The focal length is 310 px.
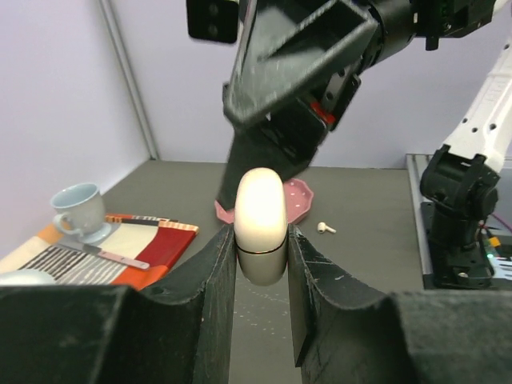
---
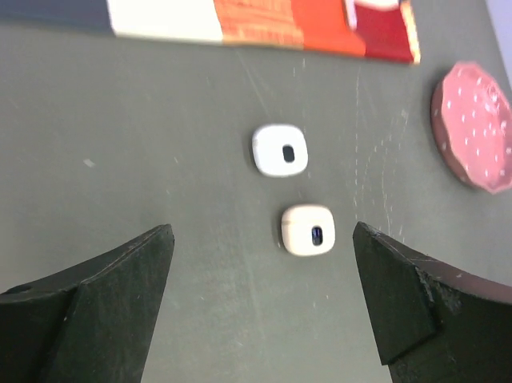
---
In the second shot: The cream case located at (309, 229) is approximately five centimetres in width.
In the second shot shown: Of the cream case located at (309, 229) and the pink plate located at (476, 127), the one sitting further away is the pink plate.
